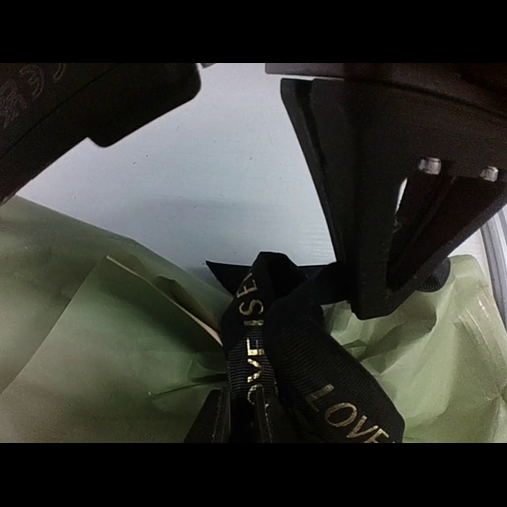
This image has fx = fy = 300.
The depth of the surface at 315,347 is 3.1 in.
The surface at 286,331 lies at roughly 3.2 in from the camera.
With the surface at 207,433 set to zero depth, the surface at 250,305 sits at 1.8 in.
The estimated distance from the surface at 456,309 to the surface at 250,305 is 3.9 in.
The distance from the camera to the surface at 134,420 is 4.0 in.
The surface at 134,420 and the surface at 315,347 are 3.2 in apart.
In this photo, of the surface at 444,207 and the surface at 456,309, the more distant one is the surface at 456,309.
